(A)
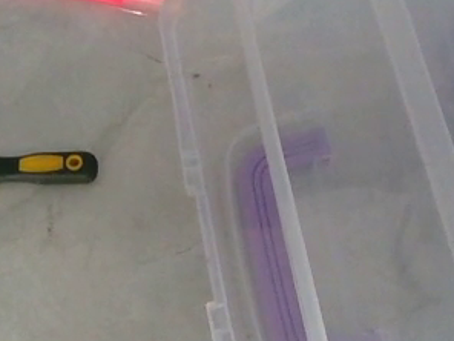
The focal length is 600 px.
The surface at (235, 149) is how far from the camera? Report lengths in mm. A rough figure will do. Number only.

334

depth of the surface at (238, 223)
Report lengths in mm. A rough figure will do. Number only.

318

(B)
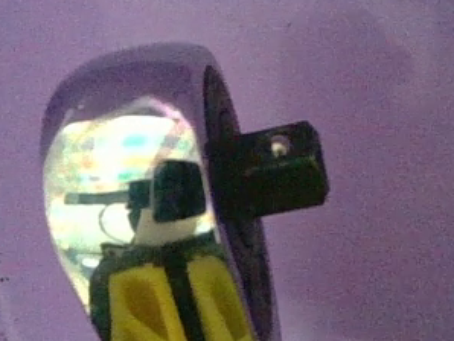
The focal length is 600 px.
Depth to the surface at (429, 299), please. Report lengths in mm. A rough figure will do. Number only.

98

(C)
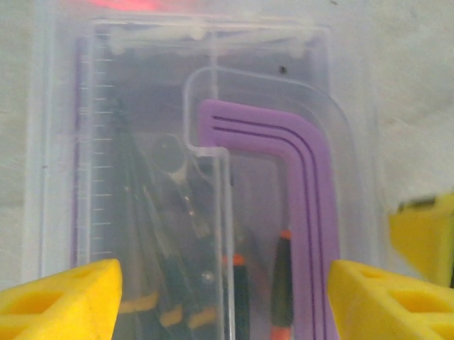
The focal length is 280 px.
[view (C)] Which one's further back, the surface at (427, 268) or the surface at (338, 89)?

surface at (338, 89)

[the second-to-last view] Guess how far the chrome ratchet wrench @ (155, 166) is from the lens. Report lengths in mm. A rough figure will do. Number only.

58

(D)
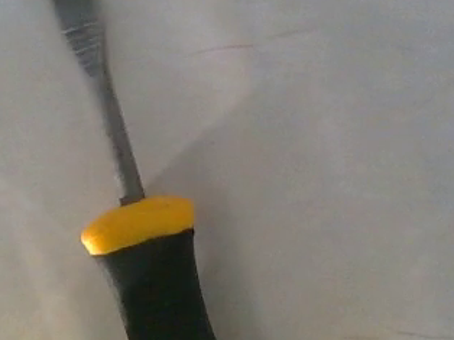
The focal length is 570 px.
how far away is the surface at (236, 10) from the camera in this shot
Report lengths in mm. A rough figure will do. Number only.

90

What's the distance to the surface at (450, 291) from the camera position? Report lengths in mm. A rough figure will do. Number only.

93

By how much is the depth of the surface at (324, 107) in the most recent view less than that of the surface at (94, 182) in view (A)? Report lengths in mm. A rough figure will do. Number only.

226

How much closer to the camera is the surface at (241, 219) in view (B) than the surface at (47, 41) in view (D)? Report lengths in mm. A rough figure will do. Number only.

25

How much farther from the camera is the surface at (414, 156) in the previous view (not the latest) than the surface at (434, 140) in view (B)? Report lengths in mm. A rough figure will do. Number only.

156

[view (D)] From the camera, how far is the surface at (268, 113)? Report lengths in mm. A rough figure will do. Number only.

91

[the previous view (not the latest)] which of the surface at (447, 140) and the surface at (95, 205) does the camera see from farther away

surface at (447, 140)

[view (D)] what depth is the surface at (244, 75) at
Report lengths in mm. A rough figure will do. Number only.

91

